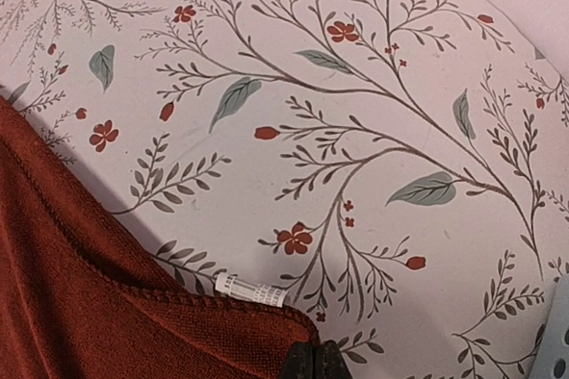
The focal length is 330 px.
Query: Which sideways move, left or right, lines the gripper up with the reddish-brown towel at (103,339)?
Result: left
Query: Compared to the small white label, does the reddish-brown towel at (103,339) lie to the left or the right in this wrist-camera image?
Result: left
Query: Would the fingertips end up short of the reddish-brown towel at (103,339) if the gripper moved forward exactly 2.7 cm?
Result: No
